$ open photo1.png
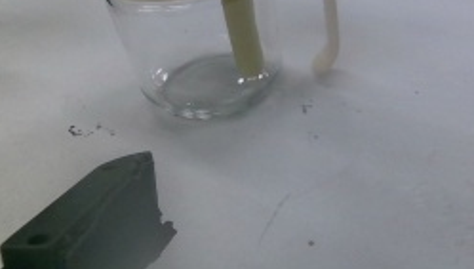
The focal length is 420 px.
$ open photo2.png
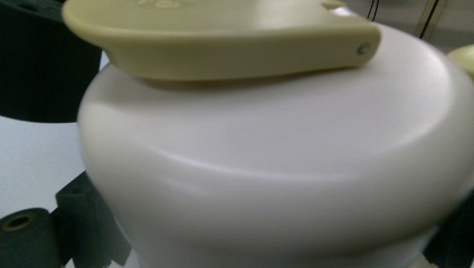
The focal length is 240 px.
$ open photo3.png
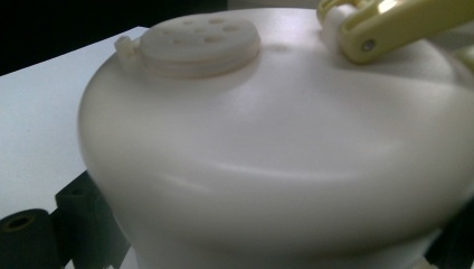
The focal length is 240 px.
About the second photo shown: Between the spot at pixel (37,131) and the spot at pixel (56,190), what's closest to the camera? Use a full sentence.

Depth-wise, of the spot at pixel (37,131) and the spot at pixel (56,190), the nearer is the spot at pixel (56,190).

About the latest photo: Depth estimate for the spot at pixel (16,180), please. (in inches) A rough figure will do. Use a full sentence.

The spot at pixel (16,180) lies at roughly 7 inches from the camera.

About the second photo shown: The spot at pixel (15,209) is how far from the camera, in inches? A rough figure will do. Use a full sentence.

The spot at pixel (15,209) has a depth from the camera of 6 inches.

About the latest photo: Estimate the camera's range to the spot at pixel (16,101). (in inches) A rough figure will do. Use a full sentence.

The picture puts the spot at pixel (16,101) at a depth of 11 inches.

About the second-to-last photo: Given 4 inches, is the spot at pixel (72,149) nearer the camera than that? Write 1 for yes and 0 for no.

0

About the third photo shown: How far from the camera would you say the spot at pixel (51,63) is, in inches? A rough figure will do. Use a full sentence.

In camera coordinates, the spot at pixel (51,63) has a depth of 14 inches.

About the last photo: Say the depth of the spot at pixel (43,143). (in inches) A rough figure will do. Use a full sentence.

The picture puts the spot at pixel (43,143) at a depth of 8 inches.

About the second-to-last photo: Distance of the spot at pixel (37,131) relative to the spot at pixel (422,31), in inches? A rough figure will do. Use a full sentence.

The 3D distance between the spot at pixel (422,31) and the spot at pixel (37,131) comes to 55 inches.

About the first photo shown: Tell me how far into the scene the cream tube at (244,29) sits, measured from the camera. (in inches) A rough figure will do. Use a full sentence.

Relative to the camera, the cream tube at (244,29) sits at a depth of 8 inches.

